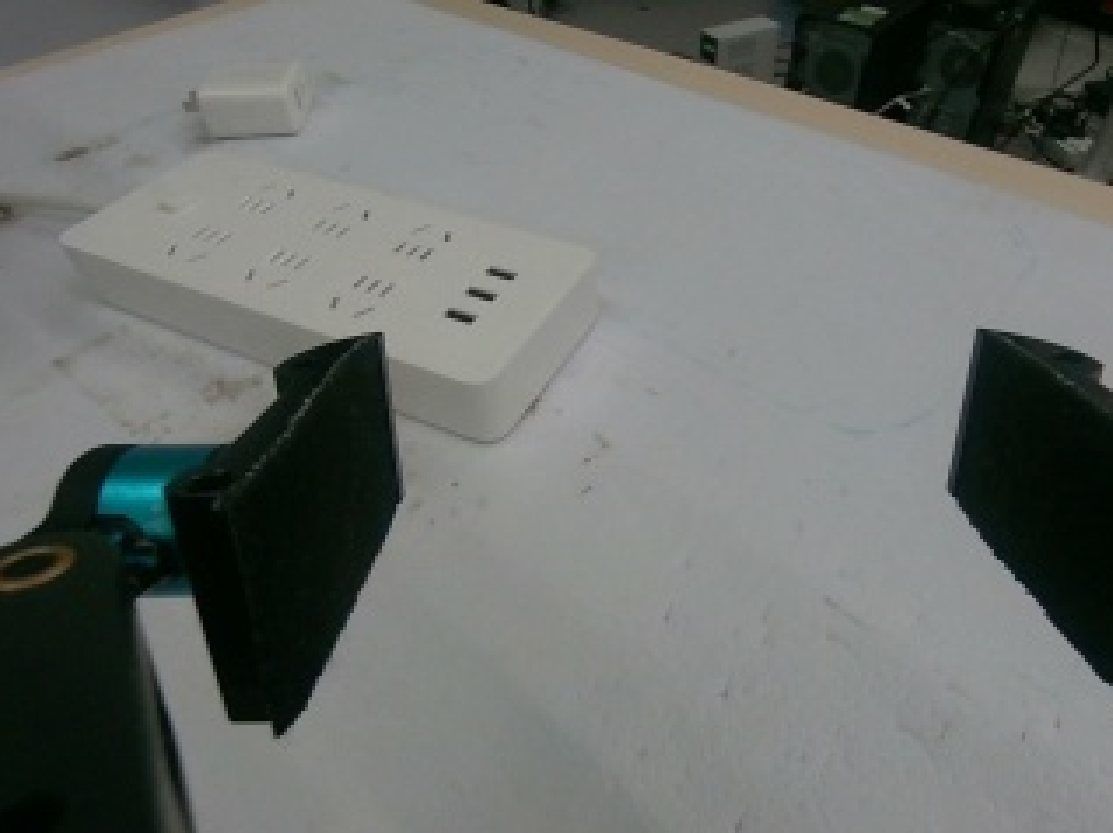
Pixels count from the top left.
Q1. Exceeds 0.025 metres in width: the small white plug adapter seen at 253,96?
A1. Yep

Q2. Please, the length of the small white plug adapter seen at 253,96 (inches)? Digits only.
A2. 2.7

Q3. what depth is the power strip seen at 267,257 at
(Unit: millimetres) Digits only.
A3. 299

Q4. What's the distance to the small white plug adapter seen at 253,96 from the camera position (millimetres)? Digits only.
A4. 423

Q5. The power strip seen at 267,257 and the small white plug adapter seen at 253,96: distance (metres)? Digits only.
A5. 0.183

